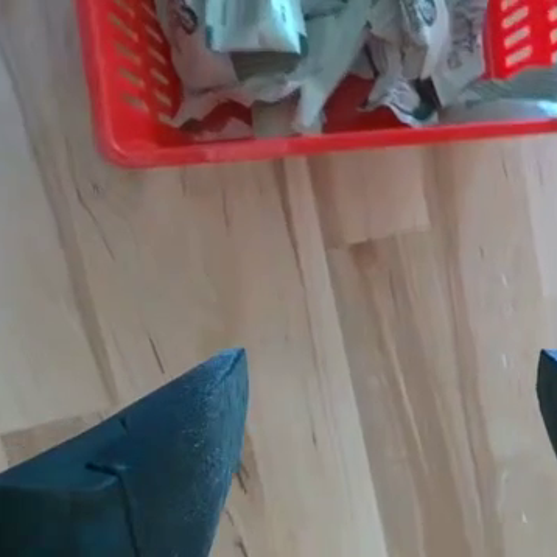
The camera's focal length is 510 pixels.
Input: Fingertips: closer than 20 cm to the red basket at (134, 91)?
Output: Yes.
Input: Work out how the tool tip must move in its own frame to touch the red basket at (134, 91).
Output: Left: 7.3 cm, up: 5.6 cm, forward: 5.9 cm.
